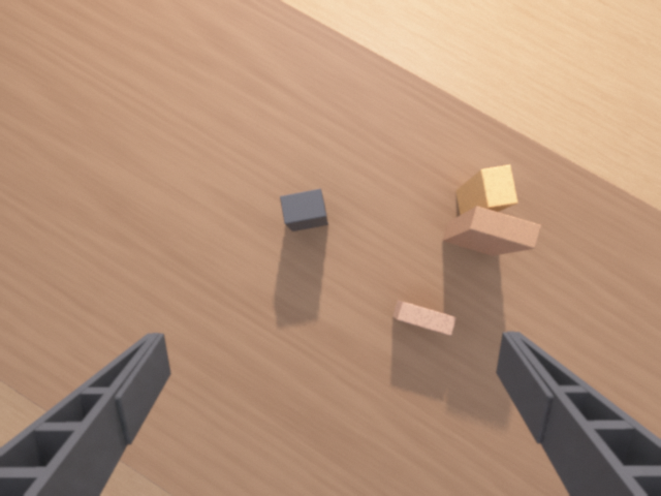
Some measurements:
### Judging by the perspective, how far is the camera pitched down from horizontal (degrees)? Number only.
85

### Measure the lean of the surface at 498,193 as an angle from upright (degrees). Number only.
90

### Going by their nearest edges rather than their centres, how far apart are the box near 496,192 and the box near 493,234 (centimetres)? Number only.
0.5

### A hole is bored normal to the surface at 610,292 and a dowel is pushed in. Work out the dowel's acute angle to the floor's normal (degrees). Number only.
0

